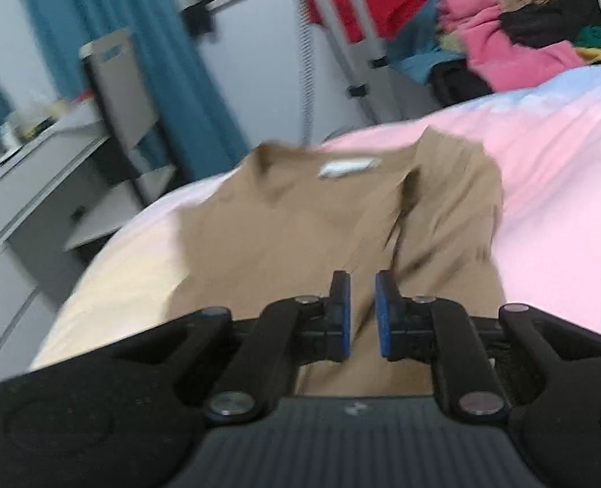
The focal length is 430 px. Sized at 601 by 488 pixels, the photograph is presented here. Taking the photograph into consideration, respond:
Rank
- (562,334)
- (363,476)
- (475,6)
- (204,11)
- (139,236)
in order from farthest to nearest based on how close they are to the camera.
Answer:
(204,11) → (475,6) → (139,236) → (562,334) → (363,476)

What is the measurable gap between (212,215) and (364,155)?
164mm

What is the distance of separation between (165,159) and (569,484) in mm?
1614

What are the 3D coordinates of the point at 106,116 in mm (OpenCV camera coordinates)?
(-563, -337, 1082)

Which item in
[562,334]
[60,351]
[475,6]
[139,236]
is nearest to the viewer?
[562,334]

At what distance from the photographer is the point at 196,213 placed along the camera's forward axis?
1.415 ft

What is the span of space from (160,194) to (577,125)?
130.7 cm

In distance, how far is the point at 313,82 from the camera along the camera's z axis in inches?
57.01

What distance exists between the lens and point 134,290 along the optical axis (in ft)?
1.39

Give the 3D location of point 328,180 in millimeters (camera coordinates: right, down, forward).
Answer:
(27, -62, 410)

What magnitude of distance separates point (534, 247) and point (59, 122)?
1465mm

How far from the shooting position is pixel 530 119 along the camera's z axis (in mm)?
359

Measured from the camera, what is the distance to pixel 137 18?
4.384ft

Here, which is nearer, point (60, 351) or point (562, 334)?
point (562, 334)

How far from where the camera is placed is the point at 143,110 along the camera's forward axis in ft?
4.39

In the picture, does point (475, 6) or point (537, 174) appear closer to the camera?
point (537, 174)

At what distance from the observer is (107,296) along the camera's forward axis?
43.9 centimetres

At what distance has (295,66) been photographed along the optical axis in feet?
4.76

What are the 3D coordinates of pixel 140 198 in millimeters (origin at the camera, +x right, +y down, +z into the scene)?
(-496, -125, 1245)

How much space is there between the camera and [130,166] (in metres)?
1.20

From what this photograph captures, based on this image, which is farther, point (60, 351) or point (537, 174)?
point (60, 351)

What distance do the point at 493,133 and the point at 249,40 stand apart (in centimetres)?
129.3
